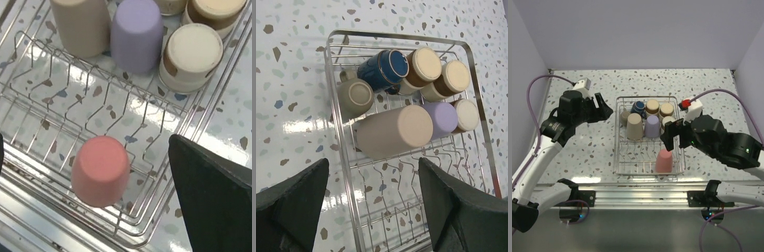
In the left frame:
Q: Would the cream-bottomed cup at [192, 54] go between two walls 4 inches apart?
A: Yes
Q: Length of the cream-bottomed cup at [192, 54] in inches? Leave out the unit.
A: 4.0
